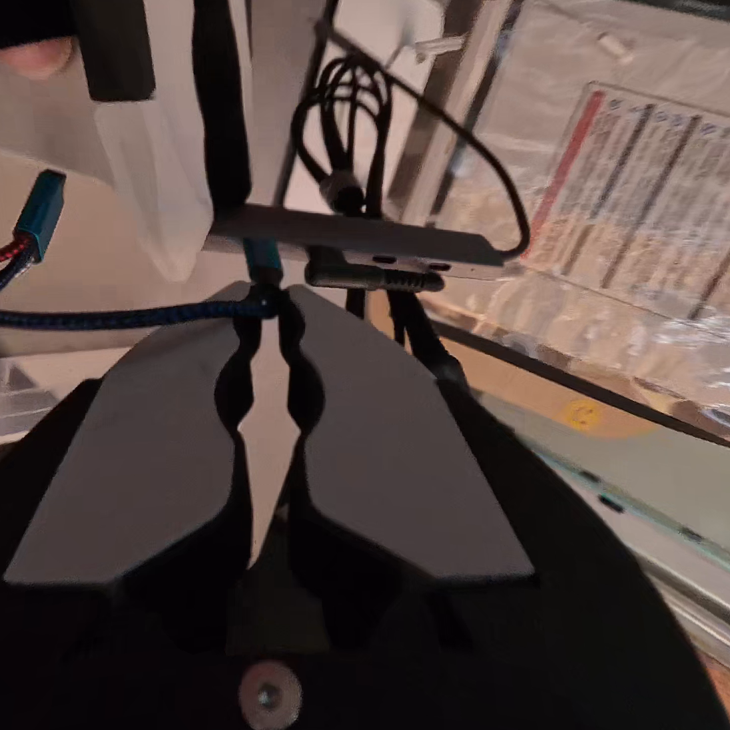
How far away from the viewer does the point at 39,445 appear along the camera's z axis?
0.252 feet

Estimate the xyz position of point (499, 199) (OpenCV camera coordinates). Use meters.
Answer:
(0.092, -0.122, 0.401)

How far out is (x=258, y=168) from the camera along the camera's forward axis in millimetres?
438

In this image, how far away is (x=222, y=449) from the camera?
0.264 feet

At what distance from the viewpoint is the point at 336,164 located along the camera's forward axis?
0.307 metres

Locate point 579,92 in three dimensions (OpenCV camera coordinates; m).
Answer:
(0.137, -0.182, 0.369)

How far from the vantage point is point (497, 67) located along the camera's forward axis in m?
0.369

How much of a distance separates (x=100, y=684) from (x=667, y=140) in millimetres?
423

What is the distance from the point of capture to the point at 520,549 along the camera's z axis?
0.074 metres

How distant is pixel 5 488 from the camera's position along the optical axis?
7.0 cm

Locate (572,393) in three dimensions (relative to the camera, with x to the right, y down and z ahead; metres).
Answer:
(0.150, 0.018, 0.440)

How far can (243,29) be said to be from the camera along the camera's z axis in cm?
15.1

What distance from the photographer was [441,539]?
7.3cm
